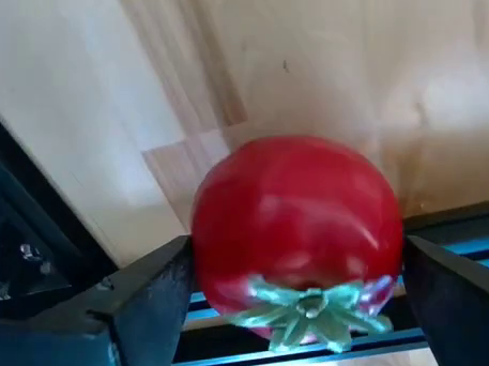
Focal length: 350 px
**Question:** Compared to 4 inches, is the red tomato wider?
**Answer:** No

**Question:** what is distance of the red tomato to the camera
**Answer:** About 3.4 inches

